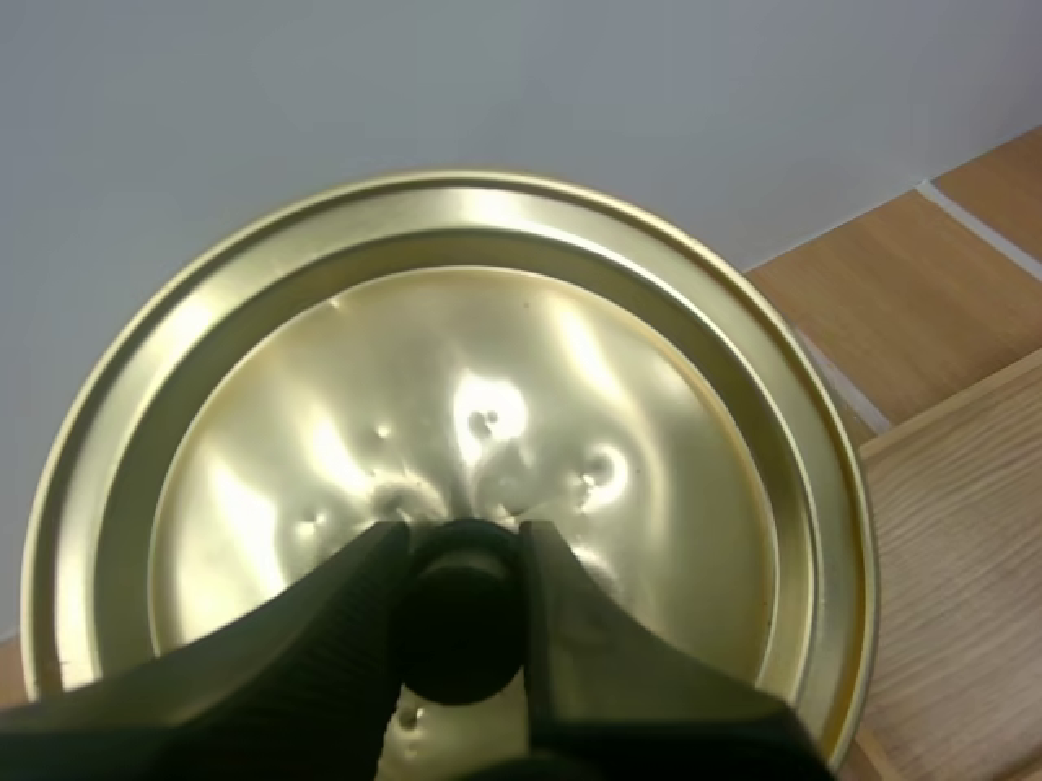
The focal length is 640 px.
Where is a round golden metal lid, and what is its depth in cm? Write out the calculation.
Pixel: (420, 349)
Edges: (68, 417), (861, 485)
Apparent span = sqrt((861 - 68)^2 + (485 - 417)^2) = 796 px
True span ≈ 16.8 cm
Distance = focal length * true span / apparent span = 640 * 16.8 / 796 = 13.5 cm
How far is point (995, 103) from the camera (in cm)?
43.4
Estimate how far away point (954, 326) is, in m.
0.405
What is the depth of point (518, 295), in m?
0.144
